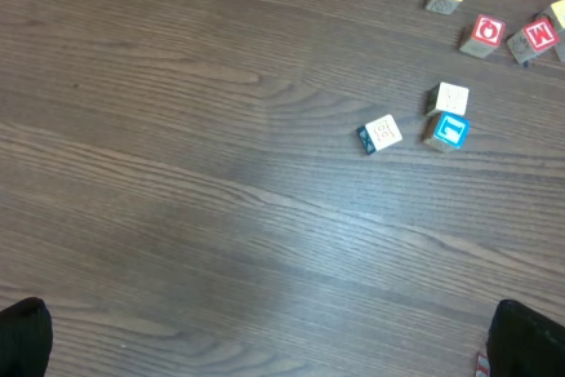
Which sideways direction, as seen in the image, moves the gripper toward the whitish block at pixel [452, 98]?
=> right
Tell me: which way should the gripper move sideways to avoid the blue-faced block at pixel [446, 132], left or right?
=> left
